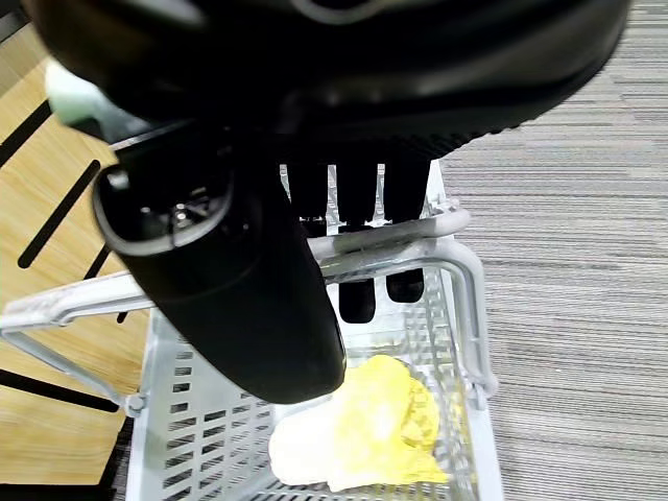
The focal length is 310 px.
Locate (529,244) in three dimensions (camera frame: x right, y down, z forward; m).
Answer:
(0.449, -0.036, 0.714)

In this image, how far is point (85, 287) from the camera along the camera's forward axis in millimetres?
156

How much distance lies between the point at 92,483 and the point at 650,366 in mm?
945

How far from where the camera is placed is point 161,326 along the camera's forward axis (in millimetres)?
283

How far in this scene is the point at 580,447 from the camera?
50.0 cm

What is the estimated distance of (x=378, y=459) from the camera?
0.275m

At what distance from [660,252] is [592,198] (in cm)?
17.6

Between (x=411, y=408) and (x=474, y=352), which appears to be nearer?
(x=474, y=352)

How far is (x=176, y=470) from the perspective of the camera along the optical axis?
273 mm

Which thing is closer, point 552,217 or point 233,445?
point 233,445

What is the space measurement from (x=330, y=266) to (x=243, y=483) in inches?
12.72

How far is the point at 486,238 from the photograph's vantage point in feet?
2.425

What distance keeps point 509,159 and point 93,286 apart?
0.968 meters

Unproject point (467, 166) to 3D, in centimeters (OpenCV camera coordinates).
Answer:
(37.3, -25.9, 86.6)

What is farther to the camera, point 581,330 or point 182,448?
point 581,330

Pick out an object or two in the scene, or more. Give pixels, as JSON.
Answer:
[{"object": "grey handle", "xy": [402, 235]}]

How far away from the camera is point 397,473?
268 millimetres

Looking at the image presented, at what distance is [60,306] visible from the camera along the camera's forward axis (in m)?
0.159
